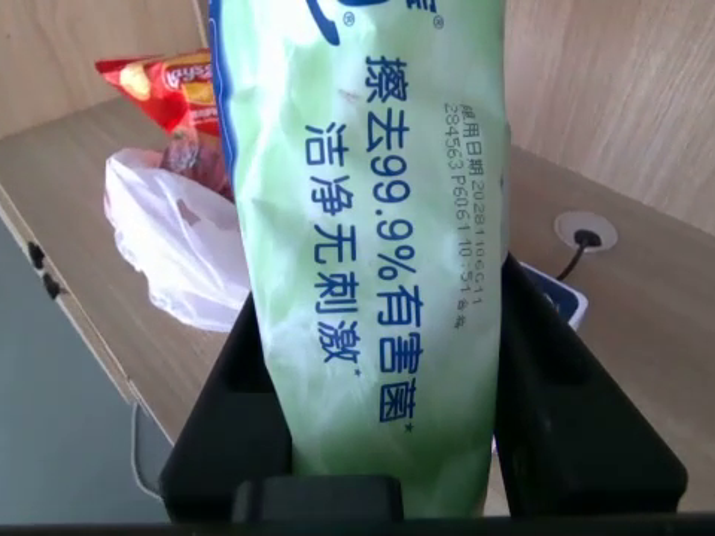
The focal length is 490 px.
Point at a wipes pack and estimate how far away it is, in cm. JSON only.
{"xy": [359, 81], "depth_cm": 6.7}
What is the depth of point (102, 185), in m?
0.546
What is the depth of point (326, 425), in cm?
7.4
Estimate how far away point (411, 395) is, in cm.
7.5
